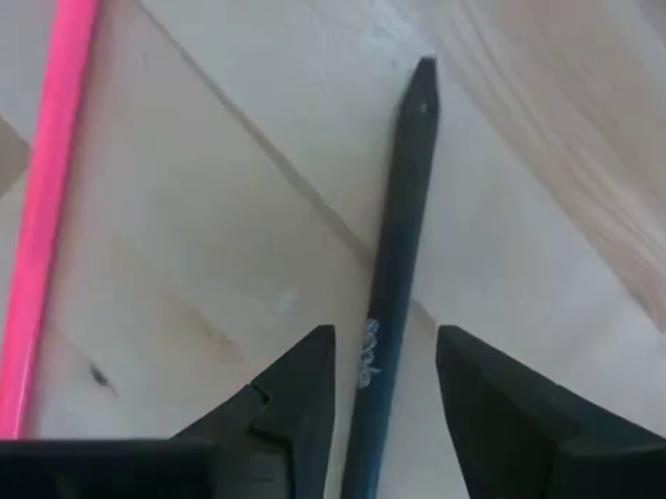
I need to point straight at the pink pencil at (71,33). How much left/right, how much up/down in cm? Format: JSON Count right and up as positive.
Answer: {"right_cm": -7.3, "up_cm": 6.8}
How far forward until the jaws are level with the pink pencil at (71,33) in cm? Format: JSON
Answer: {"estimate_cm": 2.3}
